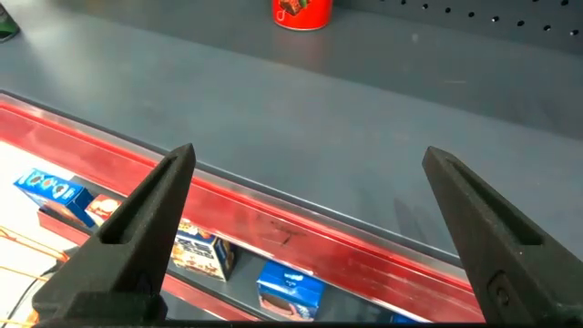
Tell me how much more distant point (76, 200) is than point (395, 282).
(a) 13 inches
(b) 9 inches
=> (a)
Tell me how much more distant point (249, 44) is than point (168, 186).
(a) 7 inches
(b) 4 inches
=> (a)
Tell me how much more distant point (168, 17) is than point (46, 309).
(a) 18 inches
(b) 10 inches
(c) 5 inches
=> (b)
